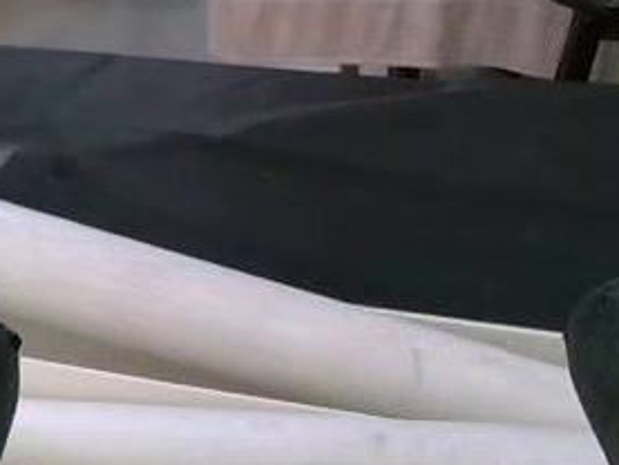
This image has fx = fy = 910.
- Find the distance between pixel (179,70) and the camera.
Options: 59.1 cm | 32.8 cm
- 59.1 cm
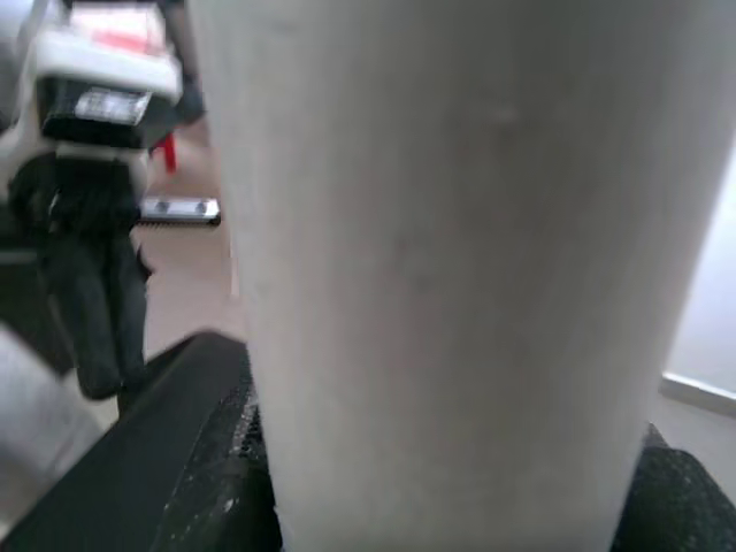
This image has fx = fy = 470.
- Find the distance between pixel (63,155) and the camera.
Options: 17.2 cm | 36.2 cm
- 17.2 cm
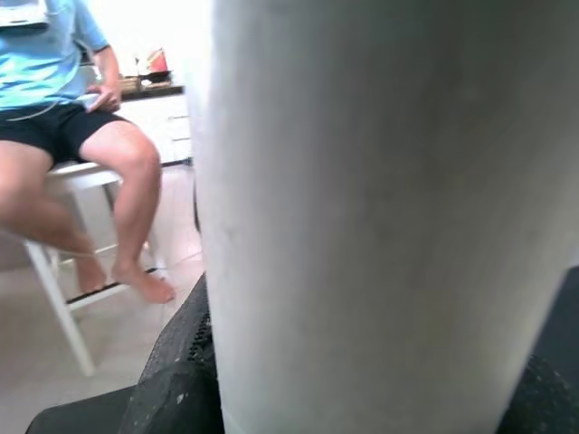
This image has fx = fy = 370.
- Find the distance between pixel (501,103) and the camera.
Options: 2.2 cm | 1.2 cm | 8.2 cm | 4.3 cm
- 4.3 cm
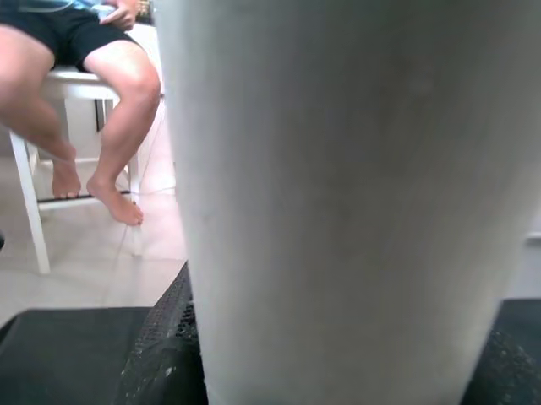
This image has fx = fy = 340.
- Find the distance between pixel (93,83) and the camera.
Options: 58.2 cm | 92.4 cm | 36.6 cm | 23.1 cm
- 92.4 cm
